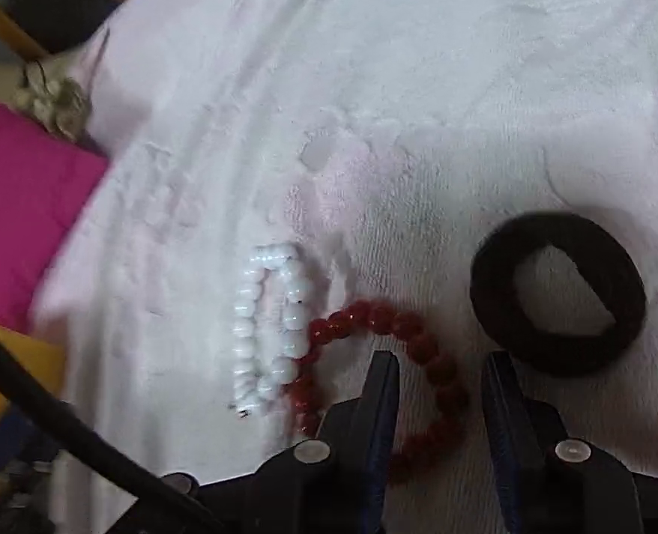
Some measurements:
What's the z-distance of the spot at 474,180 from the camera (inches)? The spot at 474,180 sits 5.4 inches from the camera.
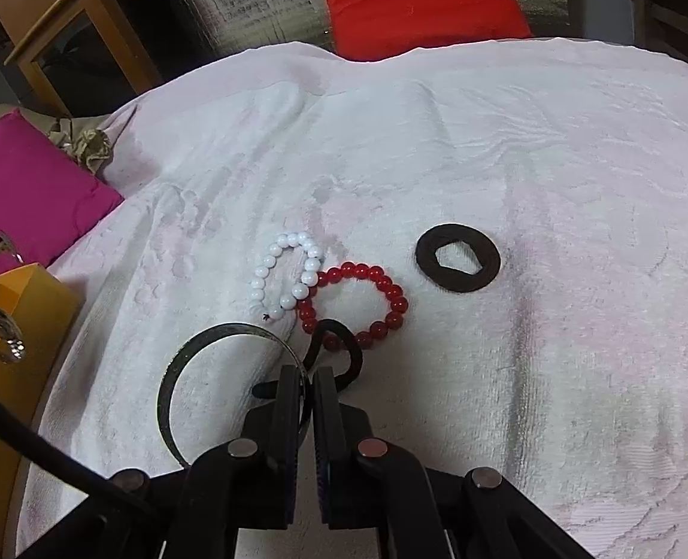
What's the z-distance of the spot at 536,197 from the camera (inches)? The spot at 536,197 sits 8.1 inches from the camera.
